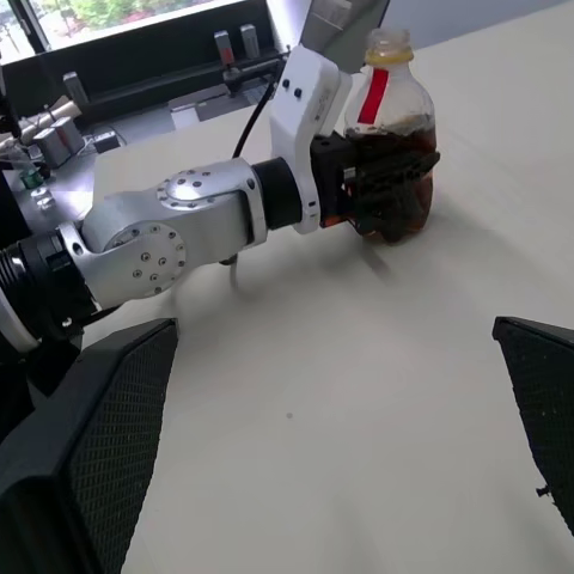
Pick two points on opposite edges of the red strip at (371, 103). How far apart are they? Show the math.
True size ≈ 3.8 cm
Edge pixels: (365, 123), (383, 70)
Size in the image = √((383 - 365)² + (123 - 70)²) = 56 px
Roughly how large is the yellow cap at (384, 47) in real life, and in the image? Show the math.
True size ≈ 2.9 cm
Edge pixels: (368, 47), (410, 47)
Size in the image = 410 - 368 = 42 px
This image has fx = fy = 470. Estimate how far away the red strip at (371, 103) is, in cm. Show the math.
Depth = focal length × true size / size in the image = 470 × 3.8 / 56 = 31.9 cm
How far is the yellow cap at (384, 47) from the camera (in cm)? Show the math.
Depth = focal length × true size / size in the image = 470 × 2.9 / 42 = 32.5 cm
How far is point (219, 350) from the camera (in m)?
0.344
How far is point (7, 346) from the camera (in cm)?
27.9
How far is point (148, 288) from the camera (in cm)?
30.7
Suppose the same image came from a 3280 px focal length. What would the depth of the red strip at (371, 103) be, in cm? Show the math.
Depth = focal length × true size / size in the image = 3280 × 3.8 / 56 = 222.6 cm
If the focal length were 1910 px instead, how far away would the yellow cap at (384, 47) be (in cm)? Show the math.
Depth = focal length × true size / size in the image = 1910 × 2.9 / 42 = 131.9 cm
